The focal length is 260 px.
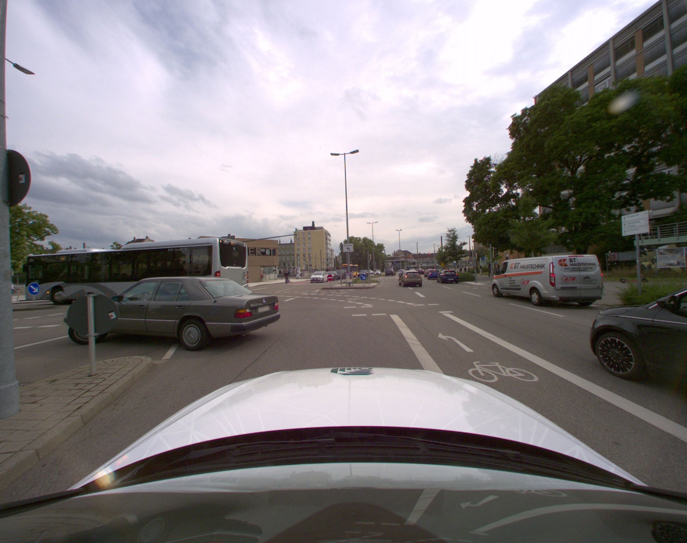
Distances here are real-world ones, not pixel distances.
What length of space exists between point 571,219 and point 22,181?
32264 mm

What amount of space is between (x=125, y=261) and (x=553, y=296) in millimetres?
20659

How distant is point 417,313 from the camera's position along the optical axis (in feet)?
29.3

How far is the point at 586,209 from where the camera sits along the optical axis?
2276 centimetres

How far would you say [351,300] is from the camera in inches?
527

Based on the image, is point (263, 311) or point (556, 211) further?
point (556, 211)

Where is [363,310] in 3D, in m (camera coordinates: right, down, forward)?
(0.56, 1.50, 9.80)

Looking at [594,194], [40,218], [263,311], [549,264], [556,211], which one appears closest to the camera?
[263,311]

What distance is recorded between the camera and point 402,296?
14490 mm

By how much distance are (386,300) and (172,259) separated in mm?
12908

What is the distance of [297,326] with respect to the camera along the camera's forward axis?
23.4ft

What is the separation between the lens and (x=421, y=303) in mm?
11487

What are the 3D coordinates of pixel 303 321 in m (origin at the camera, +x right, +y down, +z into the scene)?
(-1.37, 1.55, 7.82)

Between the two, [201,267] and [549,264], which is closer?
[549,264]

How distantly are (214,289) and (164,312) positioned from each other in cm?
101

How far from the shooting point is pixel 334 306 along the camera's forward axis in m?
11.2

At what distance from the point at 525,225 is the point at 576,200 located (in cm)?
1439

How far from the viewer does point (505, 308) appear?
31.6ft

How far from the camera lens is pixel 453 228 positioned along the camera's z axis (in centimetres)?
3379

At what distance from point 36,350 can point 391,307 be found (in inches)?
383

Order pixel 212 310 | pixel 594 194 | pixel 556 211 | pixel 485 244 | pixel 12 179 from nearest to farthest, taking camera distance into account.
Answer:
pixel 12 179 → pixel 212 310 → pixel 594 194 → pixel 556 211 → pixel 485 244

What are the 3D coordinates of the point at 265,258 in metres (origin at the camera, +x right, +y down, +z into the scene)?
(-14.87, -2.00, 45.98)

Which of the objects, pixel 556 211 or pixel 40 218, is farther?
pixel 40 218
